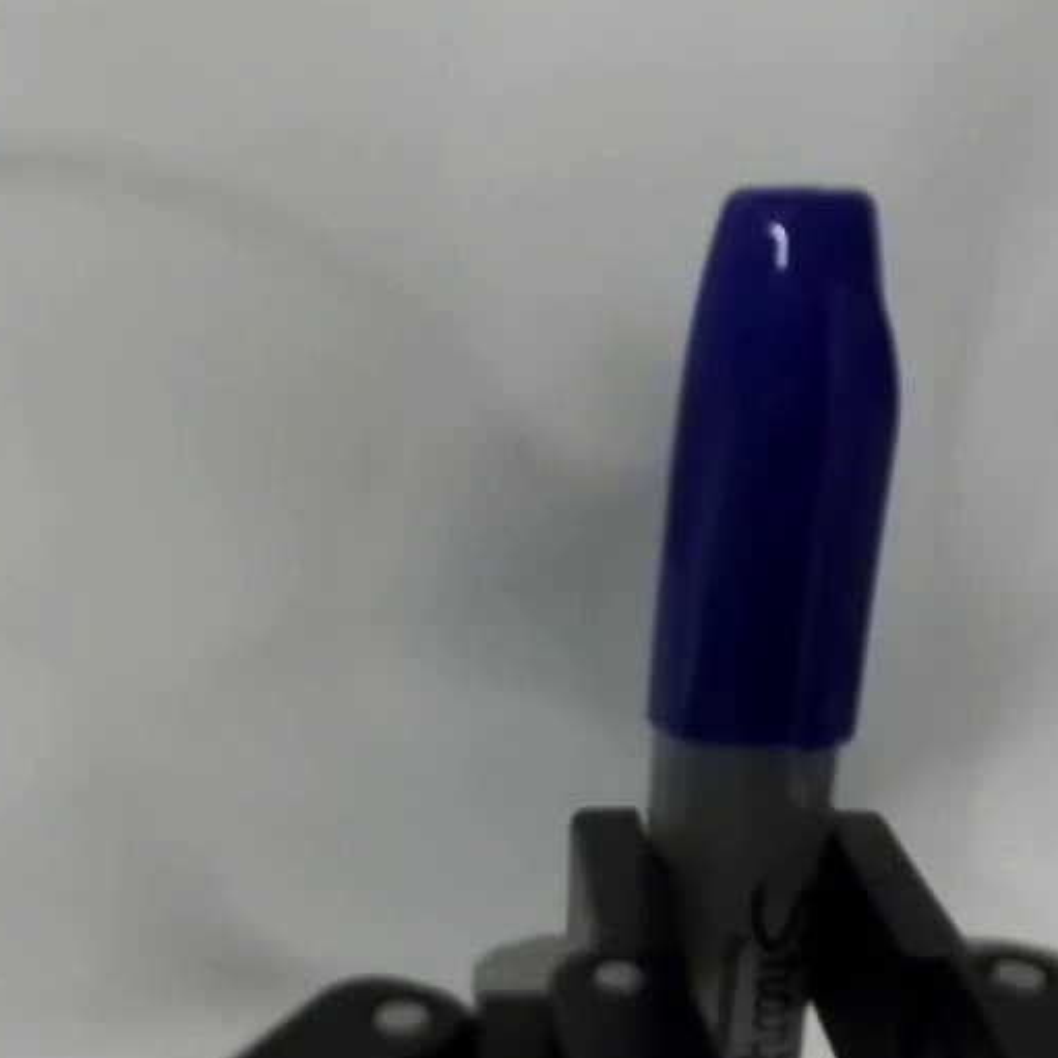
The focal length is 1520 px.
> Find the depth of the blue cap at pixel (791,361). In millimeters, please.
129 mm
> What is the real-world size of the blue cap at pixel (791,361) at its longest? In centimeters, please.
4.9 cm
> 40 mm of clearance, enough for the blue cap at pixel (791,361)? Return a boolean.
true
